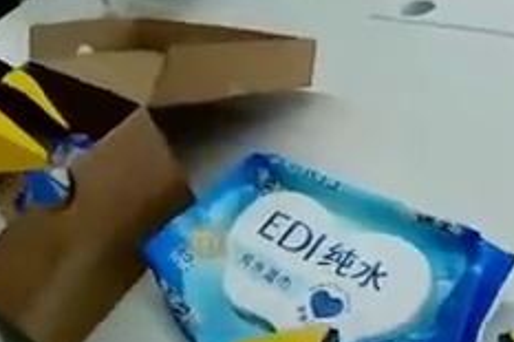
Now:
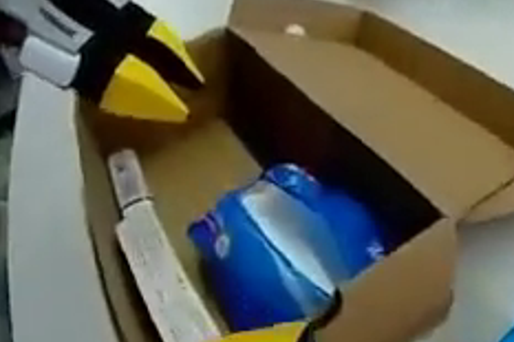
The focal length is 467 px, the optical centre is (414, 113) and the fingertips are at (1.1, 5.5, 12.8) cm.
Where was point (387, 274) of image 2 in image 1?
[100, 157]
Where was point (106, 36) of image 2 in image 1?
out of view
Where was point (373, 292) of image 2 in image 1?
[93, 175]
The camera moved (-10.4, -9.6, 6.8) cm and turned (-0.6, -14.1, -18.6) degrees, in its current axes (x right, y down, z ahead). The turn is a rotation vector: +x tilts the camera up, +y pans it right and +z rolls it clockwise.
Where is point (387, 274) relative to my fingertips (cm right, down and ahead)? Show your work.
Match in image 1: (100, 157)
Lens distortion: too large to triangulate
Depth ≈ 19.0 cm
Right of the camera ≈ -1.2 cm
Down from the camera ≈ 6.8 cm
Offset = (right, down, depth) − fingertips = (-1.2, 6.8, 19.0) − (1.1, 5.5, 12.8) = (-2.3, 1.3, 6.2) cm
Between the fingers? no
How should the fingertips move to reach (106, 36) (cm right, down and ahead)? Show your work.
Match in image 1: out of view, so can't triangulate
Depth ≈ 20.3 cm
Right of the camera ≈ -16.1 cm
Down from the camera ≈ -4.1 cm
Offset = (right, down, depth) − fingertips = (-16.1, -4.1, 20.3) − (1.1, 5.5, 12.8) = (-17.2, -9.6, 7.5) cm
Between the fingers? no
